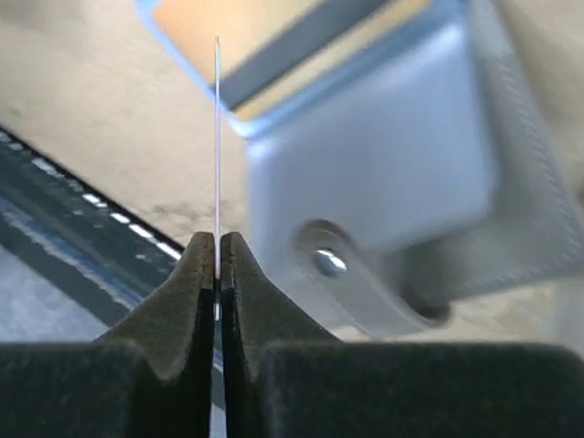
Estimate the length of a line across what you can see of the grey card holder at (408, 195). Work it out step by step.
True size: about 9.8 cm
Opposite edges: (239, 132), (496, 9)
Apparent size = sqrt((496 - 239)^2 + (132 - 9)^2) = 285 px
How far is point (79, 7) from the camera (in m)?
0.24
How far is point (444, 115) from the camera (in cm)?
15.2
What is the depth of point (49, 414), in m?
0.03
